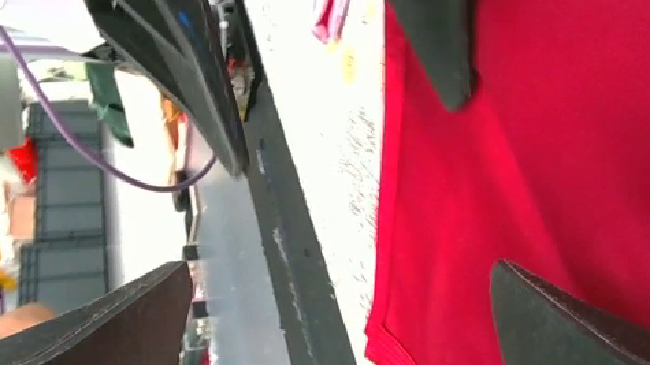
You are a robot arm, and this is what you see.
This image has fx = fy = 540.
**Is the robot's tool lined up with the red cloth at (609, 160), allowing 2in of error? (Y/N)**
N

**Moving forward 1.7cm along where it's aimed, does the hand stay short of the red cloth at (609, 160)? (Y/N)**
Y

